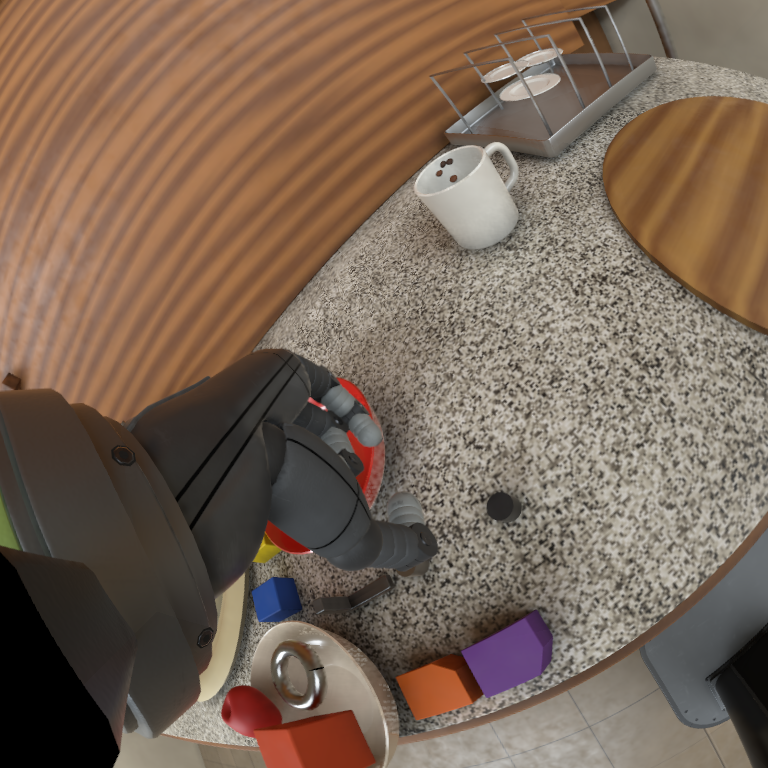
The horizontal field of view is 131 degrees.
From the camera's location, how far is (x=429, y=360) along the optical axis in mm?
333

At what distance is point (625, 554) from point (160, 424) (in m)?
0.241

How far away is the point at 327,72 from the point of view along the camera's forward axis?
0.375 meters

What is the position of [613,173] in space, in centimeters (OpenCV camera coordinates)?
(24.2, -22.2, 24.7)

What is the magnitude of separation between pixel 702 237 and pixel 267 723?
54.8cm

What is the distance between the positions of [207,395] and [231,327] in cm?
60.8

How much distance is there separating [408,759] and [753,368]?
1615 millimetres

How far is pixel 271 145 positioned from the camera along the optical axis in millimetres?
429

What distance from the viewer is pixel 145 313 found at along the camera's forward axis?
0.512 metres

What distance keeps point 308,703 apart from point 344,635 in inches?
3.41

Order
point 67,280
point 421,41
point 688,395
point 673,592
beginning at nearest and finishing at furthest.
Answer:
point 673,592, point 688,395, point 421,41, point 67,280

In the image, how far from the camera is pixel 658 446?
0.168 meters

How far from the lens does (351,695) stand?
0.688 ft

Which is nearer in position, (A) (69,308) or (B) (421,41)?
(B) (421,41)

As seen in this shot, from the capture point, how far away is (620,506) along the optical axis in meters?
0.170

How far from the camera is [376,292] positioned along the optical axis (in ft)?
1.465

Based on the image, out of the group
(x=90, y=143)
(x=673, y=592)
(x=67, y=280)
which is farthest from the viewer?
(x=67, y=280)

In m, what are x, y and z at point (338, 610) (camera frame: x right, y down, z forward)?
(-0.039, 0.196, 0.243)

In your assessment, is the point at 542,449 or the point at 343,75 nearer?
the point at 542,449

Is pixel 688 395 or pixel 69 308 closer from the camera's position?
pixel 688 395

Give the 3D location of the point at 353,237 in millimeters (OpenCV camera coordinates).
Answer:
(-56, -269, 577)

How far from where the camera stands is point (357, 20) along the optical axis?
0.319 m

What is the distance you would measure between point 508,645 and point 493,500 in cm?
10.0
